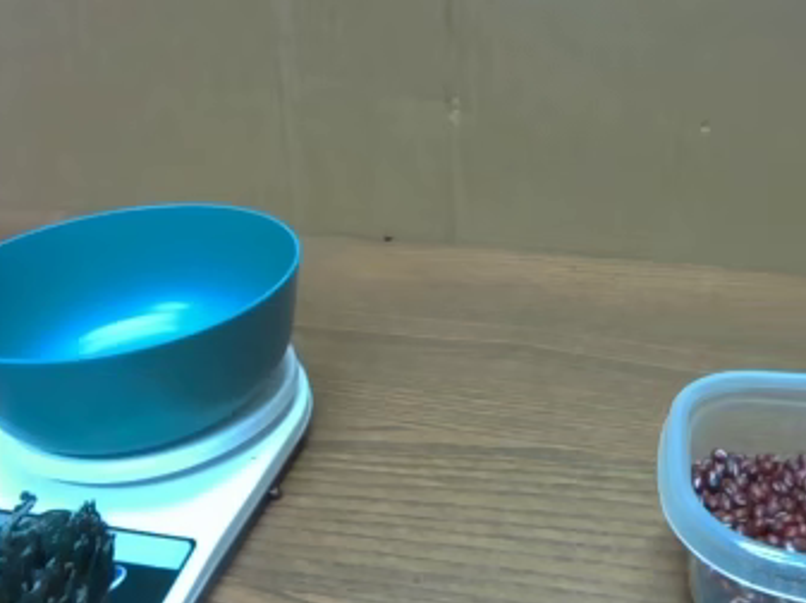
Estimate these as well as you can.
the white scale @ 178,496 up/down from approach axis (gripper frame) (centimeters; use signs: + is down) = 16.2
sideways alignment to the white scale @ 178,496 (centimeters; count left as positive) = 14.0
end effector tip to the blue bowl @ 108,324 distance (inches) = 15.8
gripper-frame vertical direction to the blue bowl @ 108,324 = down
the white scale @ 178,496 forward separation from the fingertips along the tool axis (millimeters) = 196
